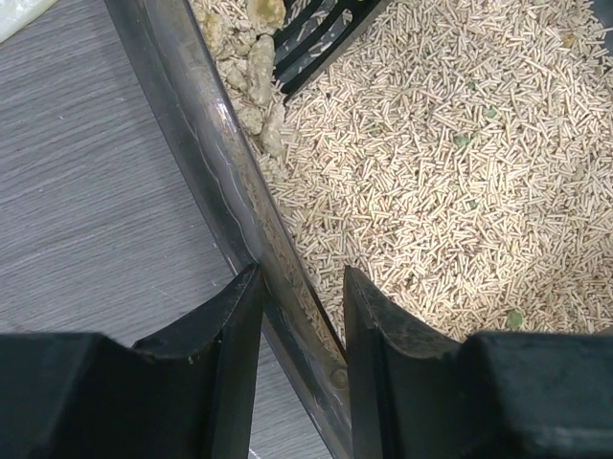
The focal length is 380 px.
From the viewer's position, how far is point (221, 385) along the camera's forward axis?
0.073m

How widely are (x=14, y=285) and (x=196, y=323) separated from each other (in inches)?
7.34

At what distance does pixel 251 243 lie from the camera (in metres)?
0.129

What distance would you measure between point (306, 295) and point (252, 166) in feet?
0.153

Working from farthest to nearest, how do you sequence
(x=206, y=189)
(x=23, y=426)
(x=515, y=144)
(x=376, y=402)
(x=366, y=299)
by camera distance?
(x=515, y=144), (x=206, y=189), (x=366, y=299), (x=376, y=402), (x=23, y=426)

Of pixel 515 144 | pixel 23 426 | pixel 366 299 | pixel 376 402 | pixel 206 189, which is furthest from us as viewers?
pixel 515 144

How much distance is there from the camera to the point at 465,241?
19.6 cm

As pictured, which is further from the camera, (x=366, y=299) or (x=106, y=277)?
(x=106, y=277)

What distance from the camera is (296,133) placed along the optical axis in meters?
0.200

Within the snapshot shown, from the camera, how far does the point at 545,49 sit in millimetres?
204

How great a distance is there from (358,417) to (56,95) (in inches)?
8.97

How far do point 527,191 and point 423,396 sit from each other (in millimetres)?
184

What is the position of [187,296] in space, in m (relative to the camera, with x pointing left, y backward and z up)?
(0.068, -0.212, -0.037)

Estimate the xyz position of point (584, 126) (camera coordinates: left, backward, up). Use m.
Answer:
(-0.154, -0.206, 0.058)

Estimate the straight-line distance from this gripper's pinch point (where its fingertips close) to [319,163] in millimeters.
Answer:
72

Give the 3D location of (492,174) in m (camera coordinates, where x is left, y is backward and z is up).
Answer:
(-0.097, -0.194, 0.029)

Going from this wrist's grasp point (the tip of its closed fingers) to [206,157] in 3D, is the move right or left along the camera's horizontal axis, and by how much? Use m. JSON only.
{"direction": "left", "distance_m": 0.033}

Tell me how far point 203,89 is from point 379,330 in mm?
89

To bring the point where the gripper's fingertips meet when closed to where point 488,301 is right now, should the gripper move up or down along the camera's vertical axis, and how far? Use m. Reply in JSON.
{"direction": "down", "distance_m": 0.021}

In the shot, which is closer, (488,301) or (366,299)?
(366,299)

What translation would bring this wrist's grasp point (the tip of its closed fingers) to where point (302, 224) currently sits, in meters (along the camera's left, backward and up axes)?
(0.000, -0.041, 0.020)

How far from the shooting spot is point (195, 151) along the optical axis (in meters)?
0.140

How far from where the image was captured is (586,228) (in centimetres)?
20.1

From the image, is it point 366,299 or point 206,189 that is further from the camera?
point 206,189

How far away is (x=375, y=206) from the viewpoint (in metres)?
0.196

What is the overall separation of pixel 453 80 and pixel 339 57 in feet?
0.205

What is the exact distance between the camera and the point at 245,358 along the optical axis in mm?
102
